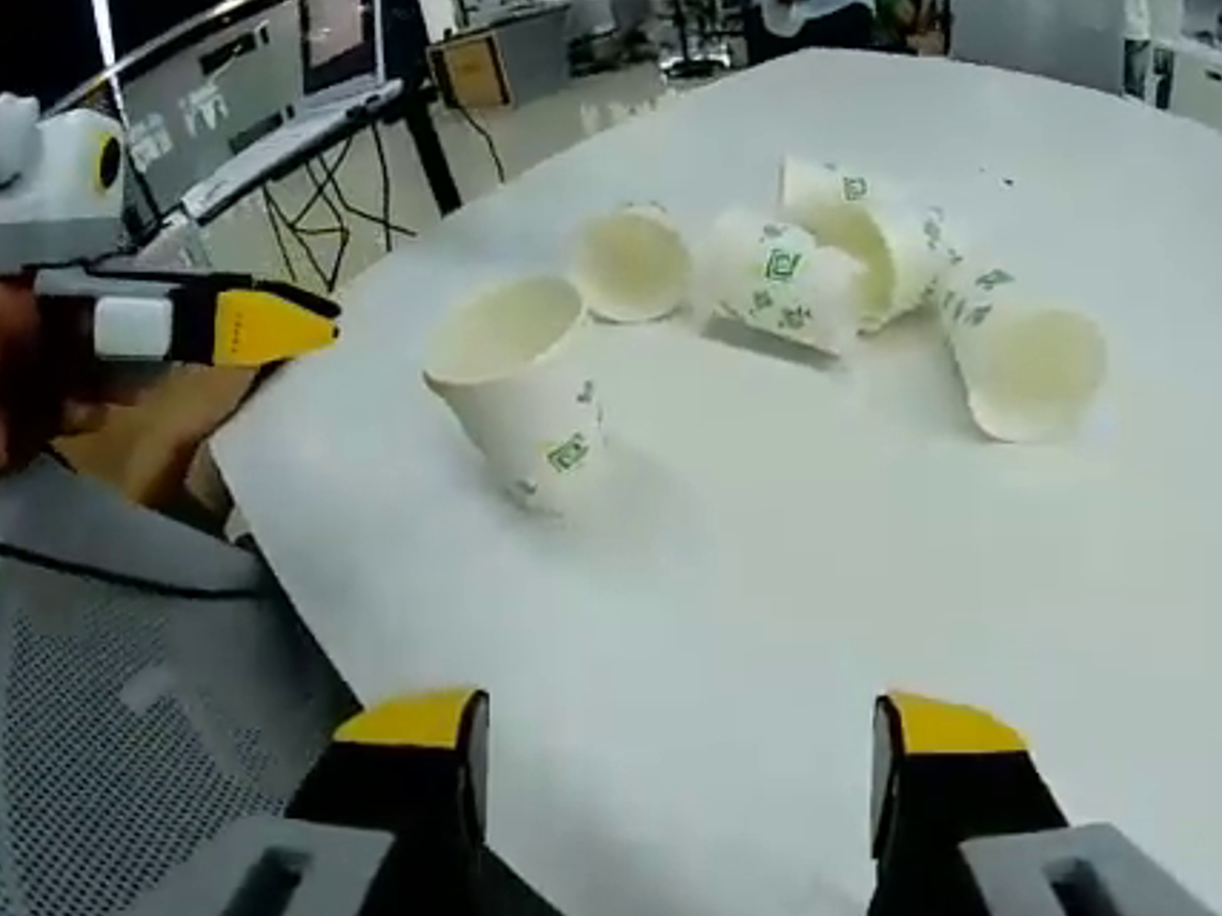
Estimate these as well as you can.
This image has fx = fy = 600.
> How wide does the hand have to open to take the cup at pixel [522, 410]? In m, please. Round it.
Roughly 0.06 metres.
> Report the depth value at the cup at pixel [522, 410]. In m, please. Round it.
0.22 metres or so.
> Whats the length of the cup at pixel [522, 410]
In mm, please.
I'd guess 101 millimetres.
